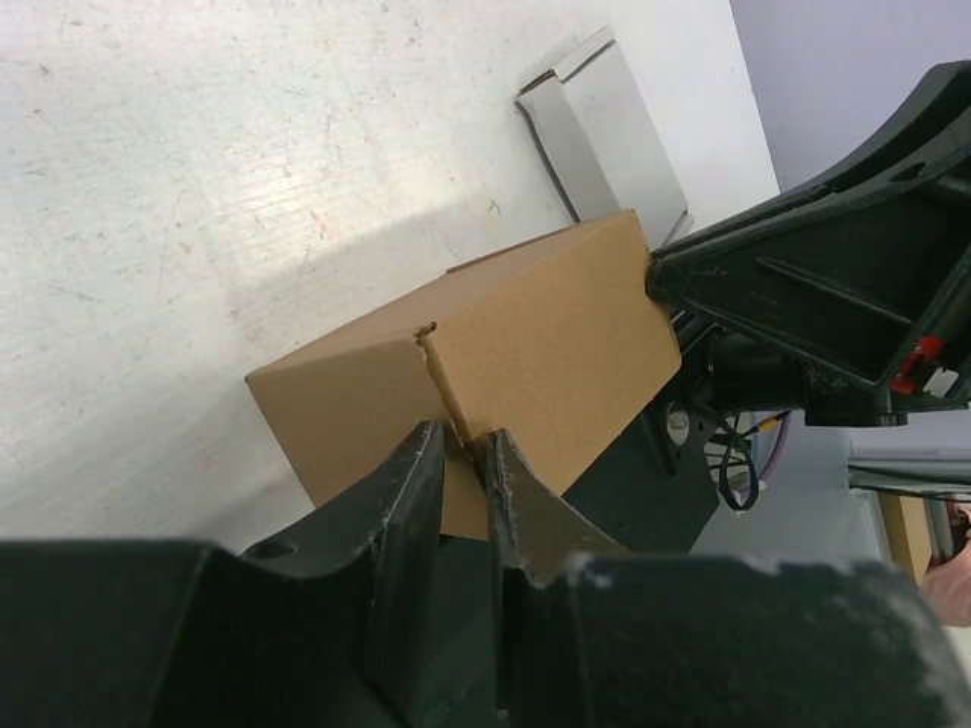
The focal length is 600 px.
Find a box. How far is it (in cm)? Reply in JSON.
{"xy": [540, 340], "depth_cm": 16.4}
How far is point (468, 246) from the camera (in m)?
0.291
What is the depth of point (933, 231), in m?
0.168
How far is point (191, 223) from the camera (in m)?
0.202
